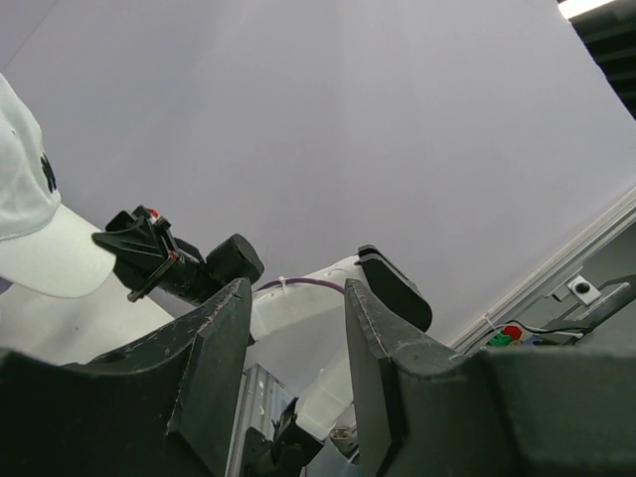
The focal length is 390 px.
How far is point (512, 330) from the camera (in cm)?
84.2
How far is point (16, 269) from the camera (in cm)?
34.0
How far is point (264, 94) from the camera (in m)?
0.726
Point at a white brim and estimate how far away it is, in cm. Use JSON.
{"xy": [56, 260], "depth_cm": 36.3}
